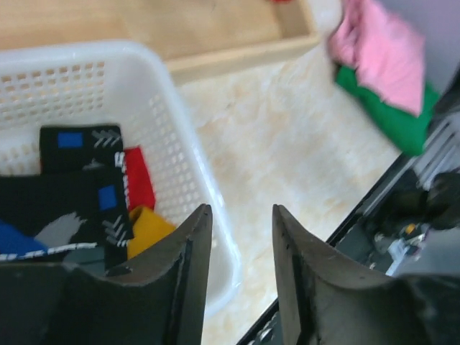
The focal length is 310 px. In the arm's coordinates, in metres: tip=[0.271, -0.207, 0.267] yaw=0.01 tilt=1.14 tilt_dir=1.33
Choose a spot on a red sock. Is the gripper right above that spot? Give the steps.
Red sock: pixel (141, 198)
Where the gripper would land: (149, 227)
Error right in the image ~ -0.009 m
Error up in the image ~ 0.031 m
Image right, in the arm's axes = (cos(yaw), sin(yaw)) = (cos(0.01), sin(0.01)) = (1.000, 0.010)
Image up, in the arm's axes = (-sin(yaw), cos(yaw)) = (-0.010, 1.000)
Move = error right * image right + error up * image up = -0.009 * (1.000, 0.010) + 0.031 * (-0.010, 1.000) = (-0.009, 0.031) m
Target = tip + move = (0.271, -0.207) + (-0.009, 0.031) = (0.262, -0.176) m
Length of the move = sqrt((-0.009)**2 + 0.031**2) = 0.032 m
Lined up (within 0.02 m)? 0.032 >= 0.02, so no
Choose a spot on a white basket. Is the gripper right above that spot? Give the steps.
White basket: pixel (4, 93)
Where the gripper would land: (149, 227)
Error right in the image ~ -0.134 m
Error up in the image ~ 0.106 m
Image right, in the arm's axes = (cos(yaw), sin(yaw)) = (cos(0.01), sin(0.01)) = (1.000, 0.010)
Image up, in the arm's axes = (-sin(yaw), cos(yaw)) = (-0.010, 1.000)
Move = error right * image right + error up * image up = -0.134 * (1.000, 0.010) + 0.106 * (-0.010, 1.000) = (-0.135, 0.105) m
Target = tip + move = (0.271, -0.207) + (-0.135, 0.105) = (0.136, -0.102) m
Length of the move = sqrt((-0.135)**2 + 0.105**2) = 0.171 m
Lined up (within 0.02 m)? 0.171 >= 0.02, so no
